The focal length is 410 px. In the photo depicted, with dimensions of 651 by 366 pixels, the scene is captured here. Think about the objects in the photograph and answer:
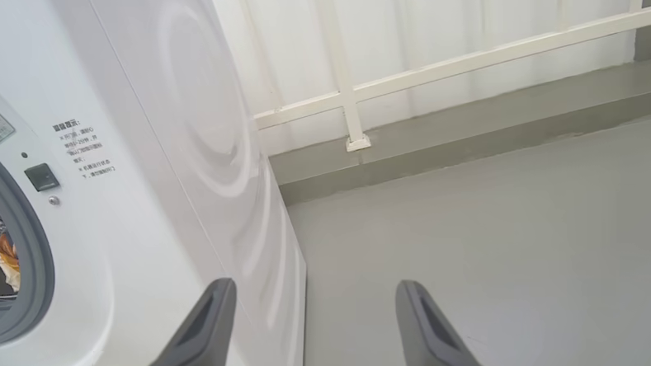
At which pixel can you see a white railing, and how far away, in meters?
(520, 44), 1.209 meters

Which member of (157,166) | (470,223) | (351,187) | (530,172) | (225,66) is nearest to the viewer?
(157,166)

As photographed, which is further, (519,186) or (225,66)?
(519,186)

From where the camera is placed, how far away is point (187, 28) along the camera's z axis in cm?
52.2

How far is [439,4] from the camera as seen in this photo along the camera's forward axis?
119.8 centimetres

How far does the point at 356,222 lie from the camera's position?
40.81 inches

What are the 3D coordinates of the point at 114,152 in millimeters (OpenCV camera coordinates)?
(-164, -24, 312)

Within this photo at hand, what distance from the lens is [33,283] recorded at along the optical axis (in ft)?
1.25

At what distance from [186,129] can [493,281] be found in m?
0.58

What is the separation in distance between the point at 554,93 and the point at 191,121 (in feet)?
3.72

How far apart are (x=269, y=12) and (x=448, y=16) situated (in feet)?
1.59

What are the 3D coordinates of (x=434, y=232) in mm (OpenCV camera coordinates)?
(238, 110, 909)

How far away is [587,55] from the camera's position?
4.292 ft

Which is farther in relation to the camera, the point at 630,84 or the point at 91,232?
the point at 630,84

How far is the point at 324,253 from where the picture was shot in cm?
94.1

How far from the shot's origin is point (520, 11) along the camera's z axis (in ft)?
3.95

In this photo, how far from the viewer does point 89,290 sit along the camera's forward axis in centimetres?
38.6

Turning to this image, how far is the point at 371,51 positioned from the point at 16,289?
41.28 inches
